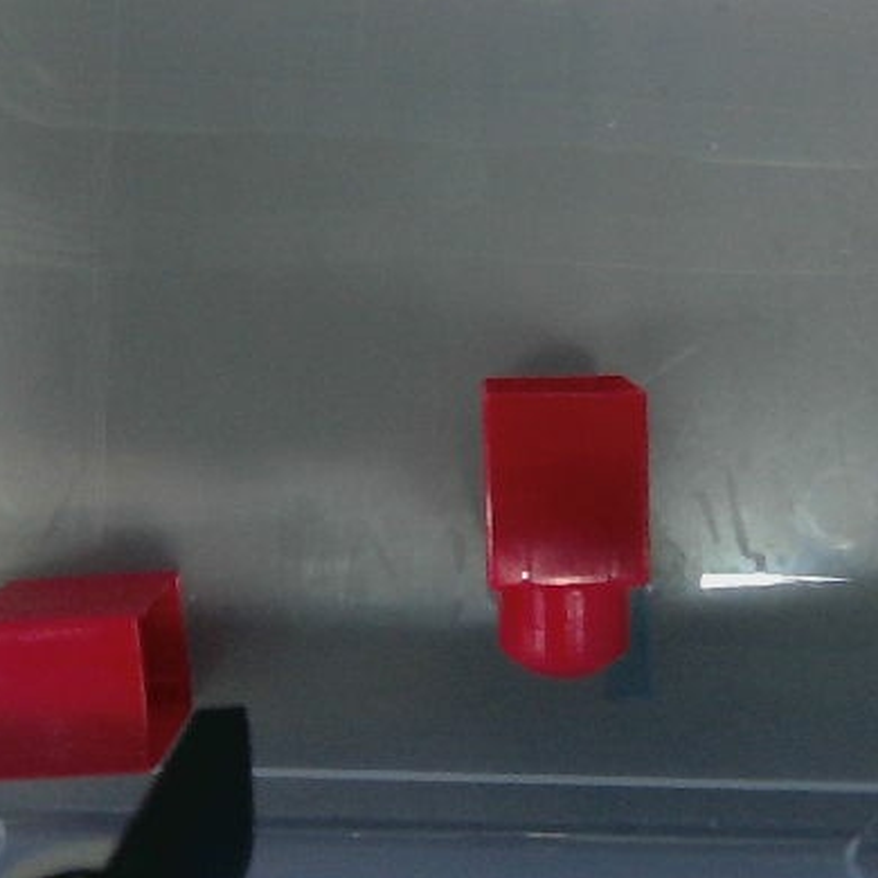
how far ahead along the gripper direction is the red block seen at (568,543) 3.5 centimeters.
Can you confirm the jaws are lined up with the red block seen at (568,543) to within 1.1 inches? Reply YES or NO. YES.
